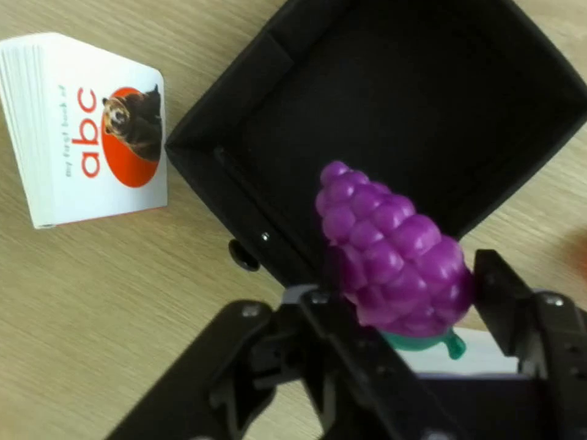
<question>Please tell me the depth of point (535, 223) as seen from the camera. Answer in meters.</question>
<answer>~0.255 meters.</answer>
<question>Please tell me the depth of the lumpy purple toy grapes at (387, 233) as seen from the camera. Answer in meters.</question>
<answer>~0.157 meters.</answer>
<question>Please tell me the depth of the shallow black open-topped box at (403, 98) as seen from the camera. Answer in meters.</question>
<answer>~0.263 meters.</answer>
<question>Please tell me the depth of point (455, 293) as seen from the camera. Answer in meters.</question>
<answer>~0.145 meters.</answer>
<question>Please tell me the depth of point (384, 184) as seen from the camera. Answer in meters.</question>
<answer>~0.272 meters.</answer>
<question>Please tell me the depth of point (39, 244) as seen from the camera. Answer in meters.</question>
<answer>~0.342 meters.</answer>
